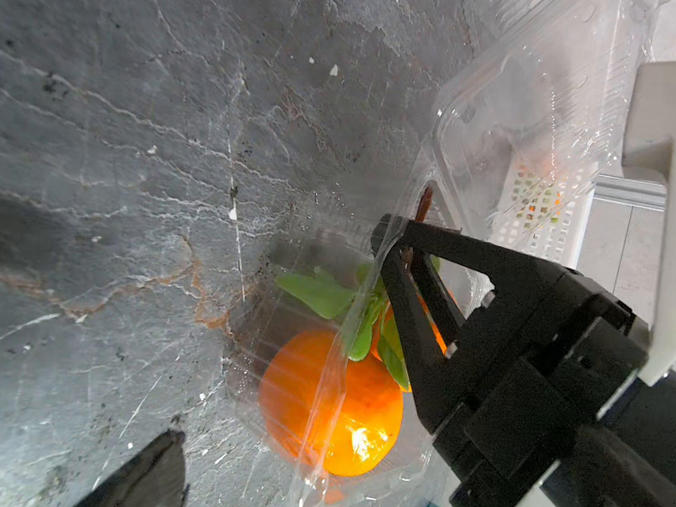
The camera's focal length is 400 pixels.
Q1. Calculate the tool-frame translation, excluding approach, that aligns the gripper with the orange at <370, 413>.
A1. You'd move 0.2 in to the left and 2.0 in down.

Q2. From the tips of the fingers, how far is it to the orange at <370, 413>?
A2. Estimated at 2.9 in.

